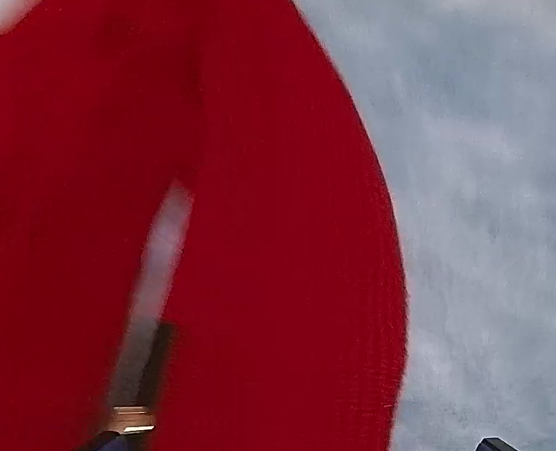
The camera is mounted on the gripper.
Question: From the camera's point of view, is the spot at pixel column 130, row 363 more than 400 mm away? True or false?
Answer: false

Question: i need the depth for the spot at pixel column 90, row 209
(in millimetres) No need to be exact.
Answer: That's 258 mm.

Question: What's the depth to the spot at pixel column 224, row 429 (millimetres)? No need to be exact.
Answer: The spot at pixel column 224, row 429 sits about 198 mm away.

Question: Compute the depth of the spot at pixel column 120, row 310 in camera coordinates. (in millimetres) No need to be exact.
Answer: It's 231 mm away.

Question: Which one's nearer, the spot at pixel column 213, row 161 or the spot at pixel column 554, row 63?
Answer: It's the spot at pixel column 213, row 161.

